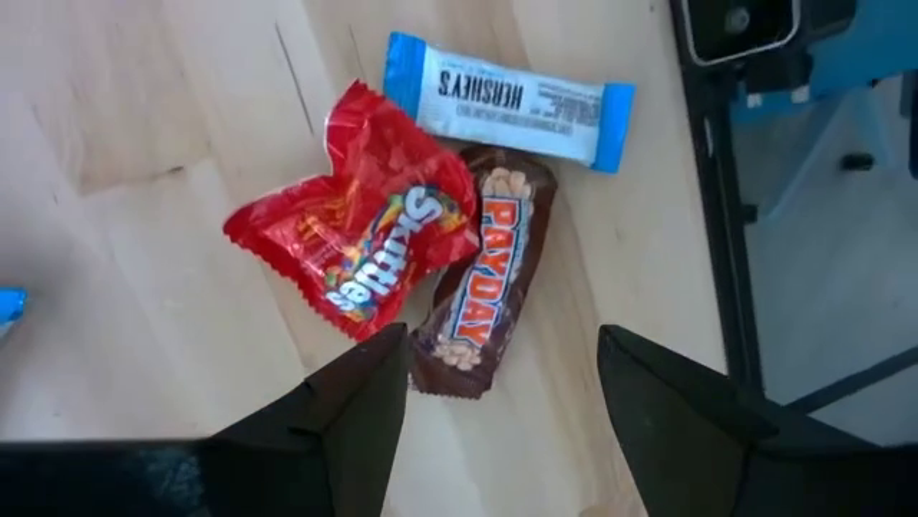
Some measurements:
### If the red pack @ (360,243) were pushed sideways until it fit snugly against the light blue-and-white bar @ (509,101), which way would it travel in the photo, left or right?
right

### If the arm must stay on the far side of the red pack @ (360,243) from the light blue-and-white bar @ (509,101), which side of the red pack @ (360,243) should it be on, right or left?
left

